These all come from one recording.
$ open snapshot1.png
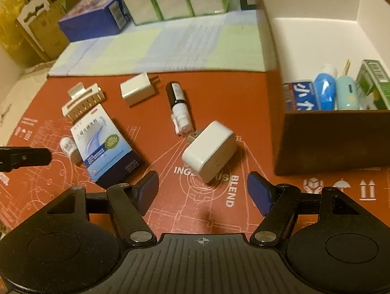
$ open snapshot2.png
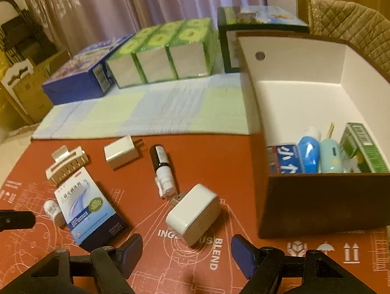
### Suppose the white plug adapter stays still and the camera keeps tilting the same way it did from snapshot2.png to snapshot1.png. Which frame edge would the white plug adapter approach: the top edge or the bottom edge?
the top edge

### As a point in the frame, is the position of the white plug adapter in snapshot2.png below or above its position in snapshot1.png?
below

